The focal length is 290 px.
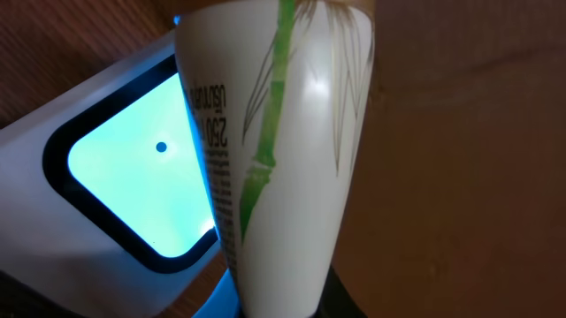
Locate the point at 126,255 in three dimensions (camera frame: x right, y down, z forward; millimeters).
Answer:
(-59, 38, 109)

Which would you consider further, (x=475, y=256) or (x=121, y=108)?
(x=475, y=256)

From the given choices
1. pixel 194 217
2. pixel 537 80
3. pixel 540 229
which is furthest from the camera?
pixel 540 229

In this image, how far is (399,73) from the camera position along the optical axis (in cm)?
19.5

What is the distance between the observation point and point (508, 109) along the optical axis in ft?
0.586

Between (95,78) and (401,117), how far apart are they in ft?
0.630

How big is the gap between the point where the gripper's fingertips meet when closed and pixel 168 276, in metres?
0.053

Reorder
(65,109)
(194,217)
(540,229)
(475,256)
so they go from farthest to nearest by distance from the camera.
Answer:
1. (475,256)
2. (540,229)
3. (194,217)
4. (65,109)

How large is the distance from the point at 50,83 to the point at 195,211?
106mm

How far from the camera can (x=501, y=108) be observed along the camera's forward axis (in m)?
0.180

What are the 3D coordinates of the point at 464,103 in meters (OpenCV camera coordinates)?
(0.122, -0.036, 0.188)

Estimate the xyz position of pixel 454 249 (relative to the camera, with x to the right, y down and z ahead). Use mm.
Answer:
(162, 86, 266)

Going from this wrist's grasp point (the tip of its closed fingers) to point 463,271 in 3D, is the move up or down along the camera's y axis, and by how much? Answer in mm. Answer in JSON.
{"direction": "down", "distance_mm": 76}

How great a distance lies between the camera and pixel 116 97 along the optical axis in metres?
0.104

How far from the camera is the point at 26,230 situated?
9.3 centimetres

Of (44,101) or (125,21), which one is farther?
(125,21)

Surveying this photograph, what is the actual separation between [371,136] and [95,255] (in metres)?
0.199

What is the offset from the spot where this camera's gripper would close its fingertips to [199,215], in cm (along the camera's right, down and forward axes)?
(-3.6, -0.9, 3.2)

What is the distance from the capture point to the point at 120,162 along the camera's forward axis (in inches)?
4.15

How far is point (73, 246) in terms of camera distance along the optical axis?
0.330ft

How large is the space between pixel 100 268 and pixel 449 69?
8.43 inches

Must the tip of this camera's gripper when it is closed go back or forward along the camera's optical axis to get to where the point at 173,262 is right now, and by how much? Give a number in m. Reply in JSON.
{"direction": "forward", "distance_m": 0.024}

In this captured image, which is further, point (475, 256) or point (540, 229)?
point (475, 256)

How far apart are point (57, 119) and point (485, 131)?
9.14 inches

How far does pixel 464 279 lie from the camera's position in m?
0.282

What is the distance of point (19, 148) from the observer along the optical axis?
8.7 cm
